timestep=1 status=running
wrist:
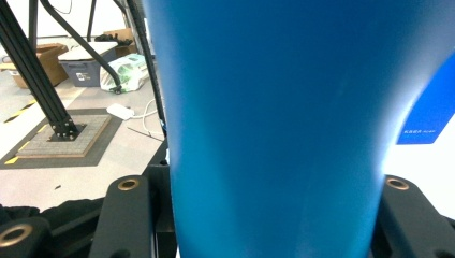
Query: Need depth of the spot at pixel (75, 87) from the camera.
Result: 2.25 m.
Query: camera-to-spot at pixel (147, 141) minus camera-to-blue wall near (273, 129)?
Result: 1.46 m.
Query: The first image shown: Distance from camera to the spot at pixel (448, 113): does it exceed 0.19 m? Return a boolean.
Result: True
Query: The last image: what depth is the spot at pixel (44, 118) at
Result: 1.81 m.
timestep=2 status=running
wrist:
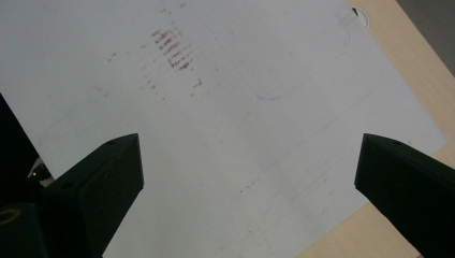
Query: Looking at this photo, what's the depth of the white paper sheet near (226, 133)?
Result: 0.34 m.
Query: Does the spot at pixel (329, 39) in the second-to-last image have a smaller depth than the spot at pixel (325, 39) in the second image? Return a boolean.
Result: True
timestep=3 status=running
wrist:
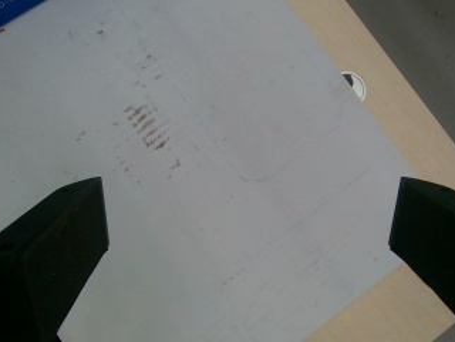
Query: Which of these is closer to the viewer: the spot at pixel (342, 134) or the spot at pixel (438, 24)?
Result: The spot at pixel (342, 134).
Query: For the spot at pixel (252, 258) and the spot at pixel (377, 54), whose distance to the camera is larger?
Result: The spot at pixel (377, 54).
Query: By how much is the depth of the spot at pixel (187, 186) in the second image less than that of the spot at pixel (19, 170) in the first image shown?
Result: 1.01 m.
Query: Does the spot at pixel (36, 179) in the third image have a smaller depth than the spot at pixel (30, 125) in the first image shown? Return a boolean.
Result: True
